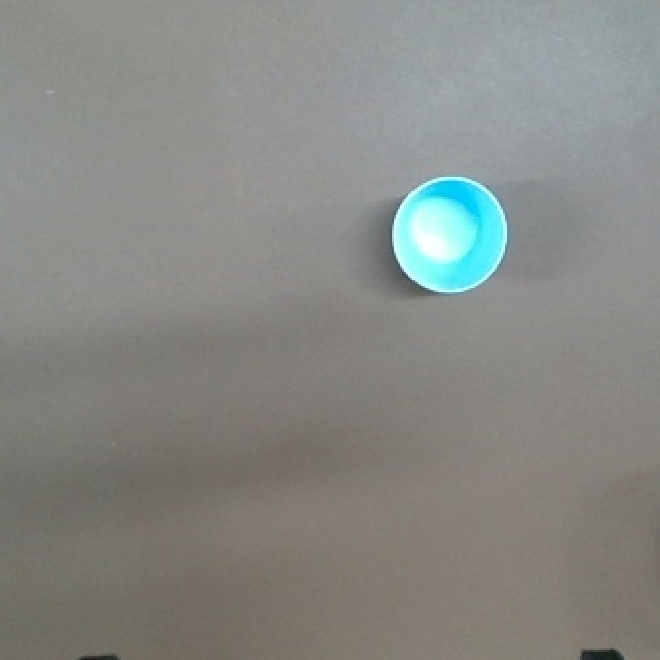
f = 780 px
### how wide the blue cup @ column 451, row 226 is?
[A] 8.1 cm
[B] 12.6 cm
[A]

### Report the depth value at the blue cup @ column 451, row 226.
[A] 58.6 cm
[B] 6.5 cm
[C] 13.6 cm
[D] 28.2 cm
[A]

